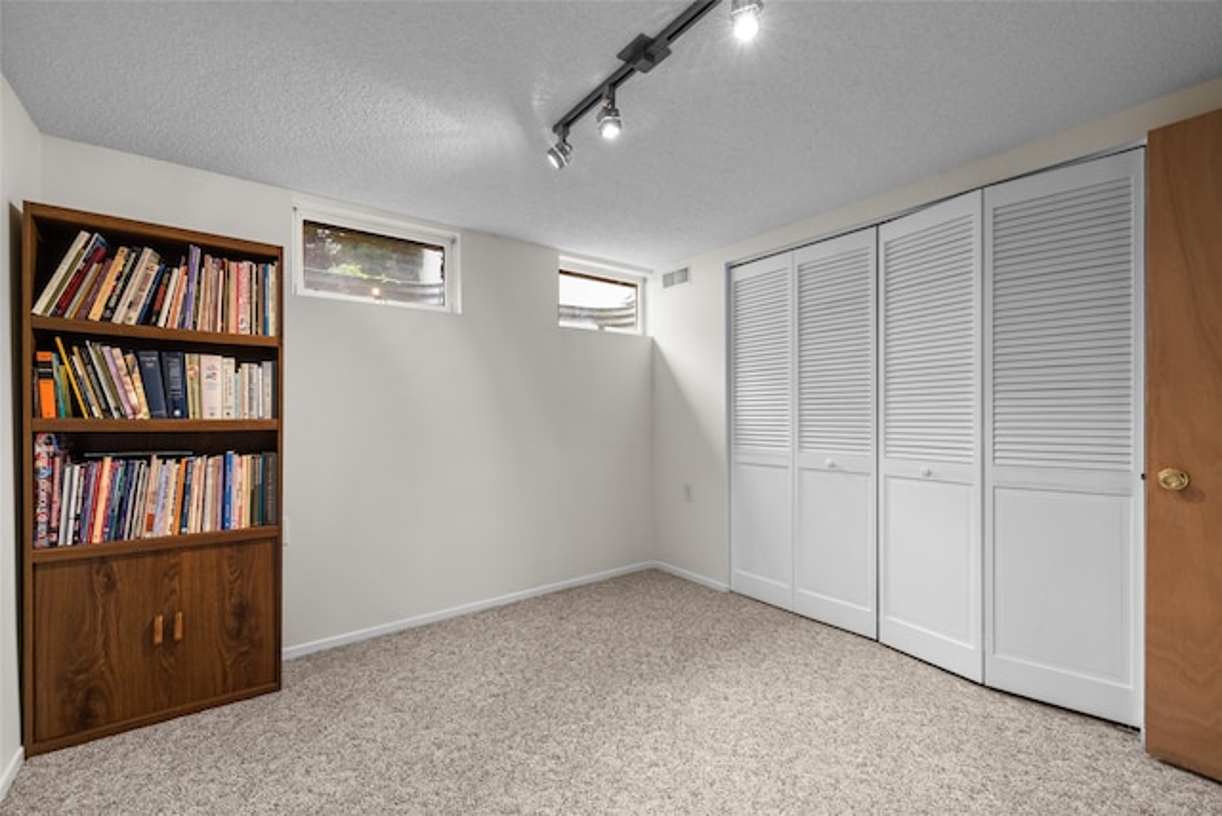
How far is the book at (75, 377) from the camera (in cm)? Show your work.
Edges: (58, 336), (88, 418)
Actual size ≈ 32.4 cm
Size in the image = √((88 − 58)² + (418 − 336)²) = 87 px
Focal length ≈ 550 px
Depth = focal length × actual size ÷ size in the image = 550 × 32.4 ÷ 87 = 204.8 cm
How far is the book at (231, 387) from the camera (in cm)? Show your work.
Edges: (229, 356), (230, 418)
Actual size ≈ 26.8 cm
Size in the image = √((230 − 229)² + (418 − 356)²) = 62 px
Depth = focal length × actual size ÷ size in the image = 550 × 26.8 ÷ 62 = 237.7 cm
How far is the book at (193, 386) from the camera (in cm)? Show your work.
Edges: (192, 353), (193, 419)
Actual size ≈ 27.5 cm
Size in the image = √((193 − 192)² + (419 − 353)²) = 66 px
Depth = focal length × actual size ÷ size in the image = 550 × 27.5 ÷ 66 = 229.2 cm
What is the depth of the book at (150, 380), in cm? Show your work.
Edges: (147, 350), (157, 418)
Actual size ≈ 27.6 cm
Size in the image = √((157 − 147)² + (418 − 350)²) = 69 px
Depth = focal length × actual size ÷ size in the image = 550 × 27.6 ÷ 69 = 220.0 cm
